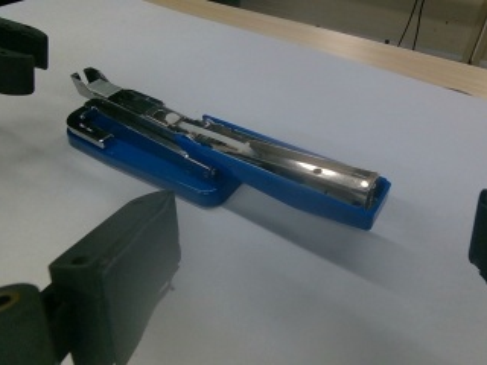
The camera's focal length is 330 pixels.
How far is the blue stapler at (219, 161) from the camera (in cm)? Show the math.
Real span ≈ 4.8 cm
Opposite edges: (203, 206), (233, 125)
Span in pixels = sqrt((233 - 203)^2 + (206 - 125)^2) = 86 px
Distance = focal length * real span / span in pixels = 330 * 4.8 / 86 = 18.4 cm
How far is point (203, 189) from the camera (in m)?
0.18
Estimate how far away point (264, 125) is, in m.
0.24
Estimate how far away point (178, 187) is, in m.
0.19
